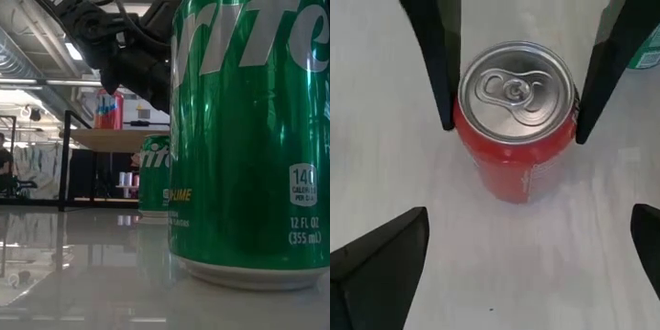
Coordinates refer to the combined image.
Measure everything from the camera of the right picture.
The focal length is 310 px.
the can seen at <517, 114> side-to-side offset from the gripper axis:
0.3 centimeters left
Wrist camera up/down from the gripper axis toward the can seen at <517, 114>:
Up
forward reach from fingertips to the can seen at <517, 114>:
4.8 centimeters
